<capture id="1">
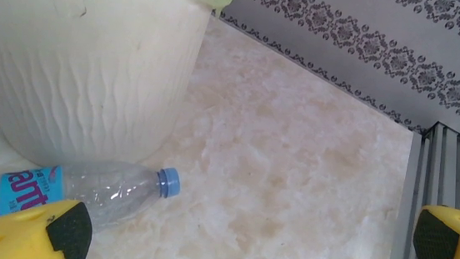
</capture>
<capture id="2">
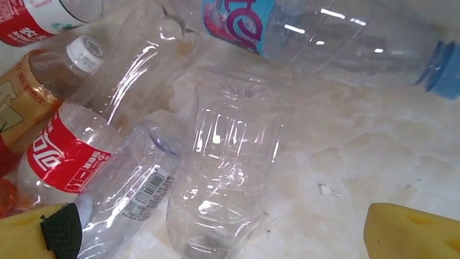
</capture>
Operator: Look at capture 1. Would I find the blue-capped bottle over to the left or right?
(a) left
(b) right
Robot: (a) left
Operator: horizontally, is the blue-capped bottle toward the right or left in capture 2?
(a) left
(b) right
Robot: (b) right
